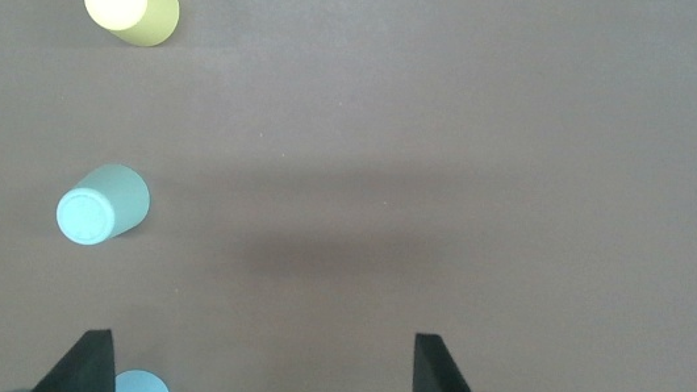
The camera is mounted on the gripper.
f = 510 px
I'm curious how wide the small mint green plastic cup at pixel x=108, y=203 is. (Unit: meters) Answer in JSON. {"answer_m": 0.068}
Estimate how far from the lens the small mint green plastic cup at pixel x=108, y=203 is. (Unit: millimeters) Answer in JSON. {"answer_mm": 479}
